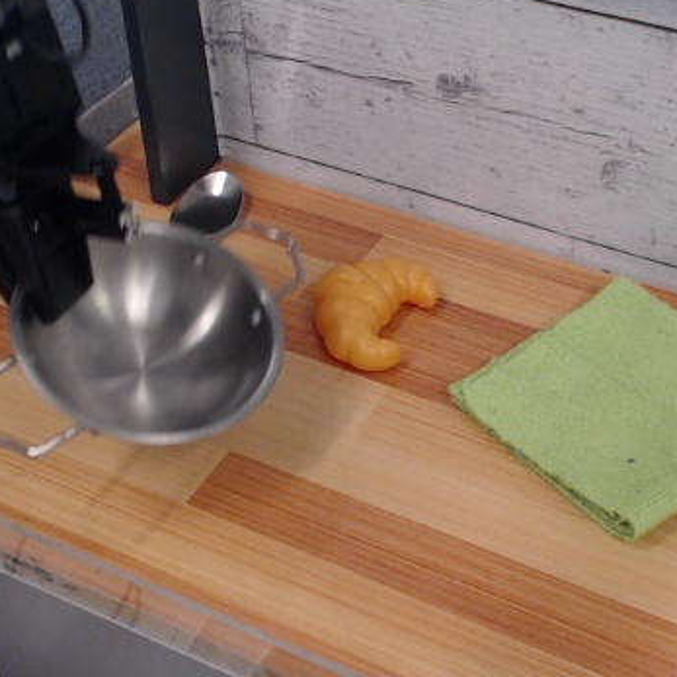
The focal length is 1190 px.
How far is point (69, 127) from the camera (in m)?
0.41
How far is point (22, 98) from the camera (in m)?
0.40
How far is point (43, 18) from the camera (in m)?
0.40
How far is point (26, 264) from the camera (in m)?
0.42
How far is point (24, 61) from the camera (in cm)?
39.4
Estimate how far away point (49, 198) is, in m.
0.41
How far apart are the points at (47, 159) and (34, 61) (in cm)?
3.5
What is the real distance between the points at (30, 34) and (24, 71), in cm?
1.2
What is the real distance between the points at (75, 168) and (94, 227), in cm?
2.4
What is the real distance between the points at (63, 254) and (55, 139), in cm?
4.6
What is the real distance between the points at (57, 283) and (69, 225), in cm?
2.5
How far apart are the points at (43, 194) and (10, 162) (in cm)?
1.6
